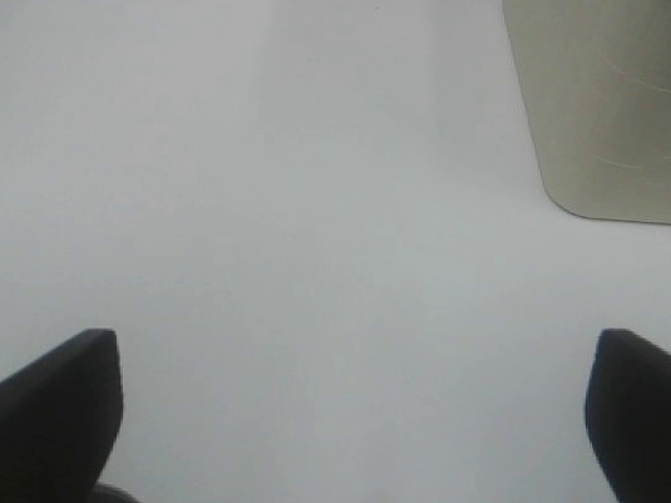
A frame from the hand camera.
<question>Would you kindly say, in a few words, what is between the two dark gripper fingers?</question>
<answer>Only bare pale surface</answer>
<question>Who's farther from the camera here, point (623, 483) or point (272, 481)?</question>
<answer>point (272, 481)</answer>
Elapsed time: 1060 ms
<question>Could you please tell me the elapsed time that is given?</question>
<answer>1060 ms</answer>
<question>what is distance of the beige bin @ (631, 97) to the camera</question>
<answer>370 mm</answer>
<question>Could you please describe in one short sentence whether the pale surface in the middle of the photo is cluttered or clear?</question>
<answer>The middle of the pale surface is clear.</answer>
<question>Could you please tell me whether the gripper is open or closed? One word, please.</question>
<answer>Open</answer>
